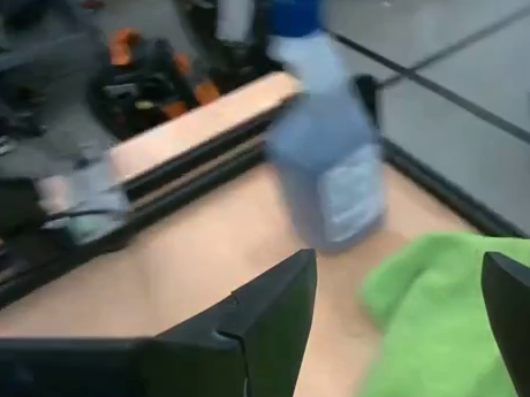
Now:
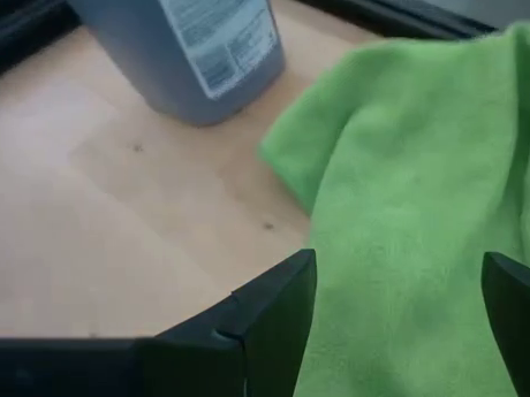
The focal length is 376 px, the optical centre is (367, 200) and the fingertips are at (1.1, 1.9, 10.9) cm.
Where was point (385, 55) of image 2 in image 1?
[448, 240]
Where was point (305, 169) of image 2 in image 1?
[387, 301]
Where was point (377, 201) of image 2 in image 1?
[428, 336]
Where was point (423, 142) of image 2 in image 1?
[464, 302]
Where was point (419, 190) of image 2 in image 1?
[456, 335]
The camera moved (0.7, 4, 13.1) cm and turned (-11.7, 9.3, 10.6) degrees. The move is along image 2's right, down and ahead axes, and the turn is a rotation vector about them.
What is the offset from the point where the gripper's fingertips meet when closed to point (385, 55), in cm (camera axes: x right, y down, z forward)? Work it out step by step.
Same point in image 1: (448, 240)
Lens distortion: small
With the camera's turn undone = (448, 240) rotated by (11.7, -9.3, -10.6) degrees = (385, 153)
Disparity in y = 153 - 55 = 98 px
Pixels from centre = 153 - 200 = -47 px
Depth = (focal length × move down - pixels from centre × move ahead) / disparity = (376 × 4 - (-47) × 13.1) / 98 = (1504 - (-615.7)) / 98 = 2119.7 / 98 = 21.6 cm
Right of the camera = (x - centre x) × depth / focal length = (385 - 367) × 21.6 / 376 = 1.0 cm
Down from the camera = (y - centre y) × depth / focal length = (55 - 200) × 21.6 / 376 = -8.3 cm
Offset = (right, down, depth) - fingertips = (1.0, -8.3, 21.6) - (1.1, 1.9, 10.9) = (-0.1, -10.2, 10.7) cm
Between the fingers? no
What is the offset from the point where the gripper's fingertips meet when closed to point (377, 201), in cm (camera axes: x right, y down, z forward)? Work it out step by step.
Same point in image 1: (428, 336)
Lens distortion: small
With the camera's turn undone = (428, 336) rotated by (11.7, -9.3, -10.6) degrees = (381, 246)
Disparity in y = 246 - 201 = 45 px
Pixels from centre = 246 - 200 = 46 px
Depth = (focal length × move down - pixels from centre × move ahead) / disparity = (376 × 4 - 46 × 13.1) / 45 = (1504 - 602.6) / 45 = 901.4 / 45 = 20.0 cm
Right of the camera = (x - centre x) × depth / focal length = (377 - 367) × 20.0 / 376 = 0.5 cm
Down from the camera = (y - centre y) × depth / focal length = (201 - 200) × 20.0 / 376 = 0.1 cm
Offset = (right, down, depth) - fingertips = (0.5, 0.1, 20.0) - (1.1, 1.9, 10.9) = (-0.6, -1.8, 9.1) cm
Between the fingers? no
